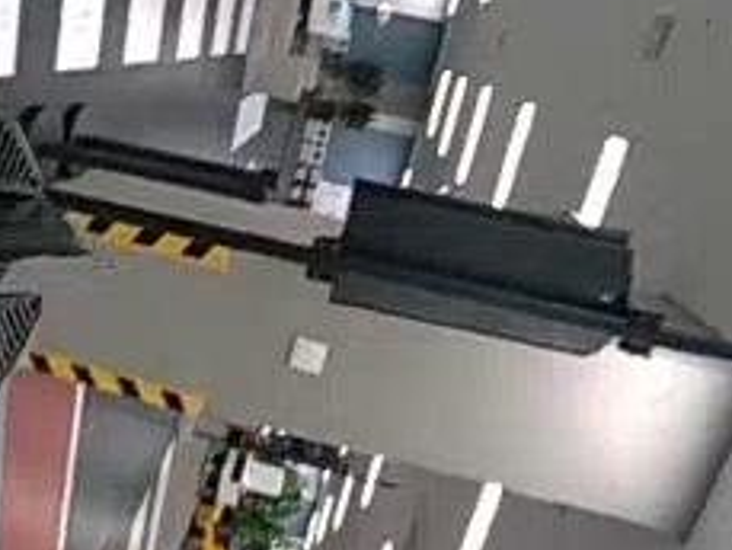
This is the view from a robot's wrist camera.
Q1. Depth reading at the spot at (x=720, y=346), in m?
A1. 1.74 metres

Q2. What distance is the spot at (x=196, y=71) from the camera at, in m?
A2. 4.56 metres

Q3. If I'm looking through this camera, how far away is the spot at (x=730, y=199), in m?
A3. 3.08 metres

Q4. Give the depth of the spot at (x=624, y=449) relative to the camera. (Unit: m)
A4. 2.70 metres

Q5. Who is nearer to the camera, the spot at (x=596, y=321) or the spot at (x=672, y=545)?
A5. the spot at (x=596, y=321)

